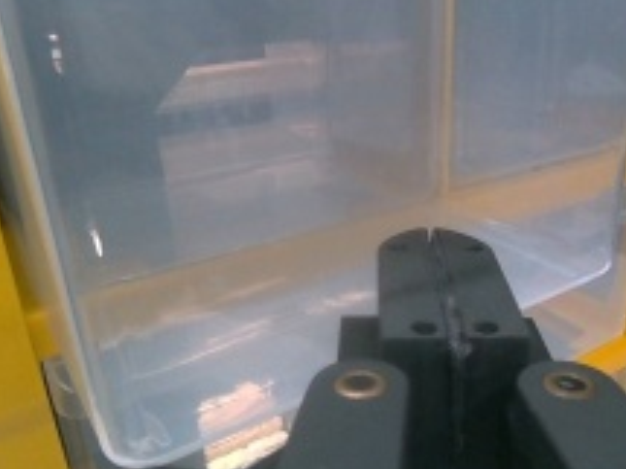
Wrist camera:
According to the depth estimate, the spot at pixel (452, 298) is 9.5 centimetres from the camera.
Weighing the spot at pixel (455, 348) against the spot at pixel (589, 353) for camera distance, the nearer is the spot at pixel (455, 348).
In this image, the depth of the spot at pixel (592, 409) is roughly 6.8 centimetres.
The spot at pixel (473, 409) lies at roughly 8.4 centimetres from the camera.
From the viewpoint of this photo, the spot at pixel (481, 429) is 8.4 centimetres away.
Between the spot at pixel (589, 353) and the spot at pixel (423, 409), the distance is 22.2 centimetres.
